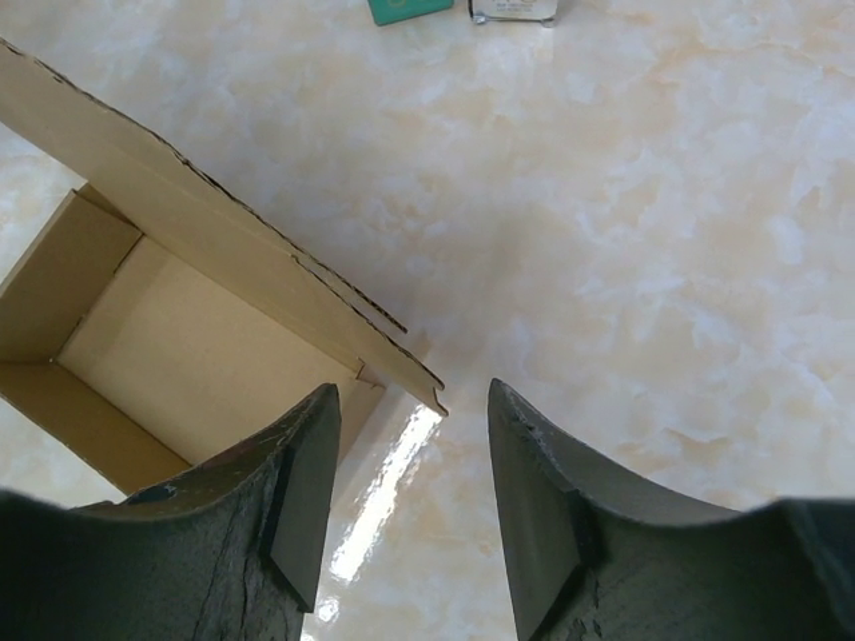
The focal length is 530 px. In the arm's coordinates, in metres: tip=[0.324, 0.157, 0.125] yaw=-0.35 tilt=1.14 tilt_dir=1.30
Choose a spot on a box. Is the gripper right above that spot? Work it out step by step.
Box: at (167, 323)
Spot straight below the gripper: (453, 425)
Gap right in the picture ~ -0.159 m
Gap up in the picture ~ 0.057 m
Picture right, in the arm's axes = (cos(yaw), sin(yaw)) = (cos(-0.35), sin(-0.35)) = (0.939, -0.343)
Picture up, in the arm's axes = (-sin(yaw), cos(yaw)) = (0.343, 0.939)
Move = gap right * picture right + gap up * picture up = -0.159 * (0.939, -0.343) + 0.057 * (0.343, 0.939) = (-0.130, 0.108) m
Goal = tip + move = (0.324, 0.157) + (-0.130, 0.108) = (0.194, 0.265) m
Length of the move = sqrt((-0.130)**2 + 0.108**2) = 0.169 m
Lined up (within 0.02 m)? 0.169 >= 0.02, so no
